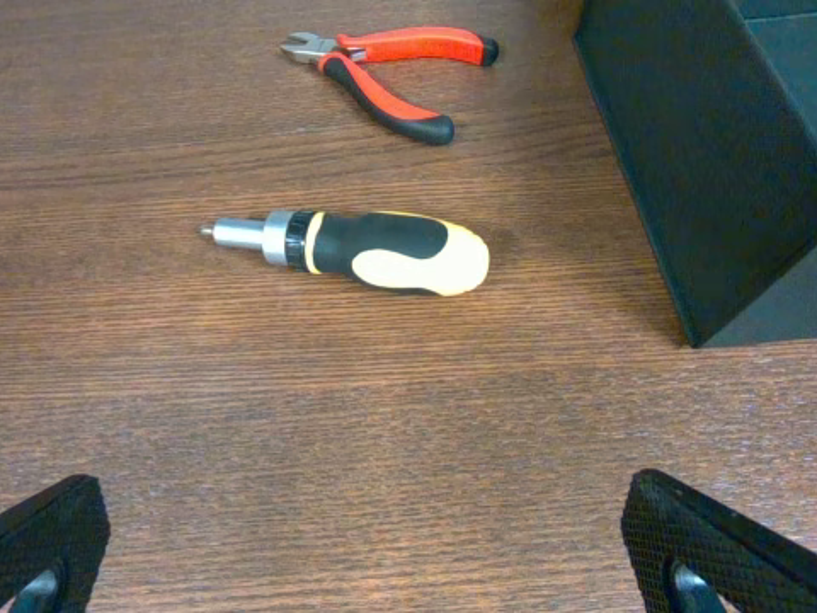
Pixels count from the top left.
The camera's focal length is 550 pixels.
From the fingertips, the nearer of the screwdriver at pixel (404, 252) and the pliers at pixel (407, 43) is the screwdriver.
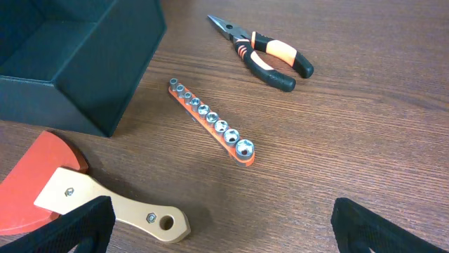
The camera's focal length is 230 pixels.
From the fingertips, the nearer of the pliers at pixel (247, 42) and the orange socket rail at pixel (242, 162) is the orange socket rail.
